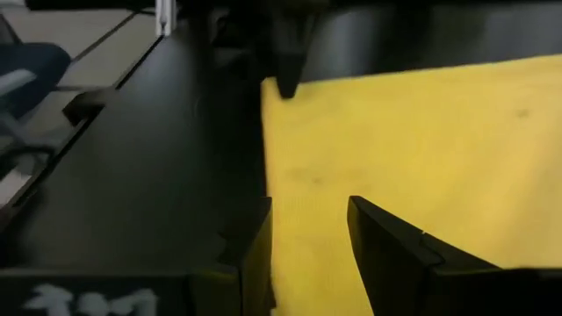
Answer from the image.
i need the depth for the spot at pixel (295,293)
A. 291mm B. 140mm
B
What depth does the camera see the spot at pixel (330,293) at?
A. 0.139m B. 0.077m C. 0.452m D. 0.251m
A
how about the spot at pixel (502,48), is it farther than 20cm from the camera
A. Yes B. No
A
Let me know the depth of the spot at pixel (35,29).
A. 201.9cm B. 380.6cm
A
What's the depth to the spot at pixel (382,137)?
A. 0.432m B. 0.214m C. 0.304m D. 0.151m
B
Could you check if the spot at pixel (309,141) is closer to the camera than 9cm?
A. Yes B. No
B
